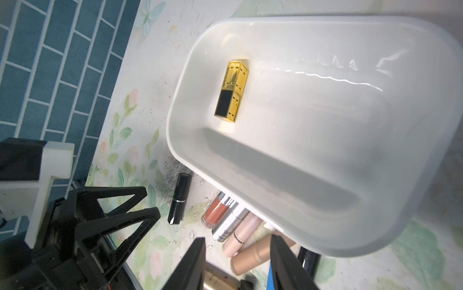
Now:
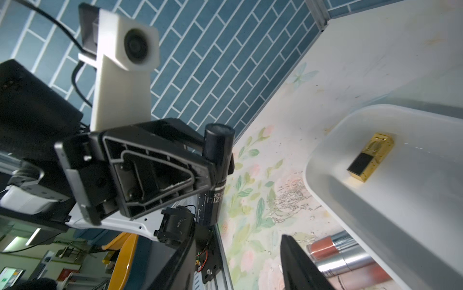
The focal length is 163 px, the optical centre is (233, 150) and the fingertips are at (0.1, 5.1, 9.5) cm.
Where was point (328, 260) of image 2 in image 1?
[222, 221]
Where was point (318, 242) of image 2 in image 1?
[211, 206]
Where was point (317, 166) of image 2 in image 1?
[185, 122]
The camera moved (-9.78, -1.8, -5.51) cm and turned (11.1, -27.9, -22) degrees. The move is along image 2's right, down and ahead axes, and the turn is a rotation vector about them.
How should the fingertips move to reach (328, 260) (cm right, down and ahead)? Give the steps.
In image 1: (222, 221)
Lens distortion: small
Without the rotation = (222, 221) rotated by (-11.1, 27.9, 22) degrees = (268, 272)
Parallax in x = 268 − 328 = -60 px
Pixels from centre = 268 − 233 = 35 px
Depth = (focal length × move right − pixels from centre × move ahead) ÷ parallax = (163 × (-9.78) − 35 × (-5.51)) ÷ (-60) = (-1594.14 − (-192.85)) ÷ (-60) = -1401.29 ÷ (-60) = 23.4 cm
Right of the camera ≈ 13.7 cm
Down from the camera ≈ 14.8 cm
From the fingertips = (right, down, depth) − fingertips = (13.7, 14.8, 23.4) − (0.1, 5.1, 9.5) = (13.6, 9.7, 13.9) cm
Between the fingers? no
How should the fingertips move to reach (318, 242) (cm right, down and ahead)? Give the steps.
In image 1: (211, 206)
Lens distortion: small
Without the rotation = (211, 206) rotated by (-11.1, 27.9, 22) degrees = (264, 248)
Parallax in x = 264 − 318 = -54 px
Pixels from centre = 264 − 233 = 31 px
Depth = (focal length × move right − pixels from centre × move ahead) ÷ parallax = (163 × (-9.78) − 31 × (-5.51)) ÷ (-54) = (-1594.14 − (-170.81)) ÷ (-54) = -1423.33 ÷ (-54) = 26.4 cm
Right of the camera ≈ 13.7 cm
Down from the camera ≈ 14.0 cm
From the fingertips = (right, down, depth) − fingertips = (13.7, 14.0, 26.4) − (0.1, 5.1, 9.5) = (13.6, 8.9, 16.9) cm
Between the fingers? no
